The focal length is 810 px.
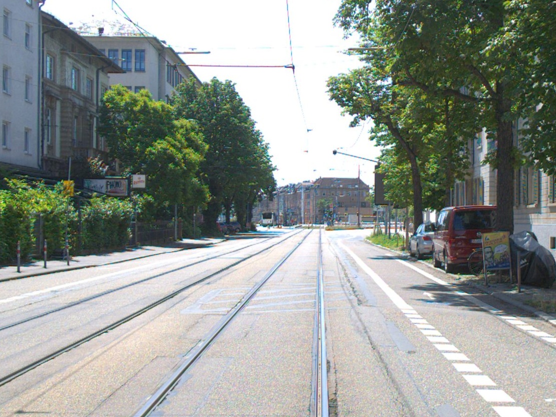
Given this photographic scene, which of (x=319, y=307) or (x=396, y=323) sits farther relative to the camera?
(x=319, y=307)

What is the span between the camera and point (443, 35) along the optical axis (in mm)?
18704

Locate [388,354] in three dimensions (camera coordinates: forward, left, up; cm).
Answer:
(942, -129, -163)

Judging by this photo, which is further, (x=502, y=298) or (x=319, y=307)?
(x=502, y=298)

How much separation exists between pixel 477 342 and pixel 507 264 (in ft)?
32.0

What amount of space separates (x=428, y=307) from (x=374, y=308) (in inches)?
54.0

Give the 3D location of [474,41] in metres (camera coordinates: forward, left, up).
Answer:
(19.77, -4.85, 3.93)

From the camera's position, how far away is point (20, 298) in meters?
16.4

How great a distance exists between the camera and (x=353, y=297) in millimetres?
16710

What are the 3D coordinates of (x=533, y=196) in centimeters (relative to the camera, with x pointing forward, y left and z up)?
(3515, -1128, 51)

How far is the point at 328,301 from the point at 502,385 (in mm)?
8317

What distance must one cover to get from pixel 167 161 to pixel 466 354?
46632 millimetres

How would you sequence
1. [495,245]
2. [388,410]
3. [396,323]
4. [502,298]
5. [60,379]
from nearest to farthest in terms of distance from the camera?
[388,410] < [60,379] < [396,323] < [502,298] < [495,245]

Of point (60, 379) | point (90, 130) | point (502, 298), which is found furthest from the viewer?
point (90, 130)

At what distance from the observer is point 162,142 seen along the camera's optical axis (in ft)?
183

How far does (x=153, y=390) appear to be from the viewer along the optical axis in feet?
24.5

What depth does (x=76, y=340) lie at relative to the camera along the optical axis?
1051 cm

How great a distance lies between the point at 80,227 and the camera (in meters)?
38.2

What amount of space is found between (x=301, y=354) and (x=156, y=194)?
151ft

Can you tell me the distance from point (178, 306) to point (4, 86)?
3300 cm

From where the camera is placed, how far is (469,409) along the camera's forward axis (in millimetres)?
6536

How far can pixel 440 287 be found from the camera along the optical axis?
20.4 metres
